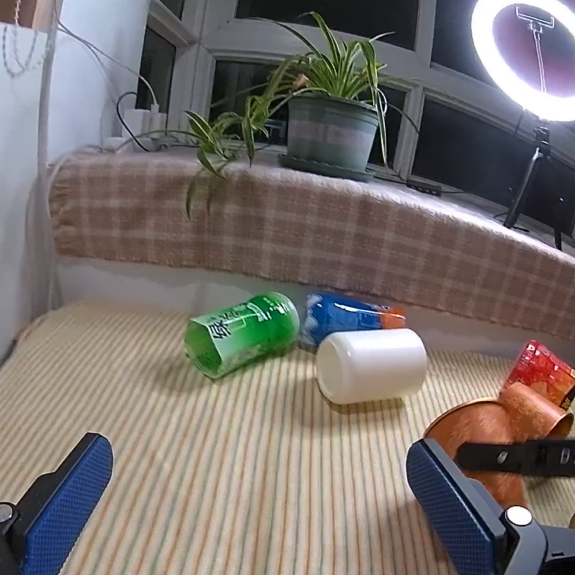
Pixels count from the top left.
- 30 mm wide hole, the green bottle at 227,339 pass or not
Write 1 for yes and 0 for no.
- 0
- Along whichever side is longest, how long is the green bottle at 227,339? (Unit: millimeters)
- roughly 127 mm
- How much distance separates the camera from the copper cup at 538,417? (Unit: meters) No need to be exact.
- roughly 0.28 m
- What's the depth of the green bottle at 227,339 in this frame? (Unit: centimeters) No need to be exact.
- roughly 34 cm
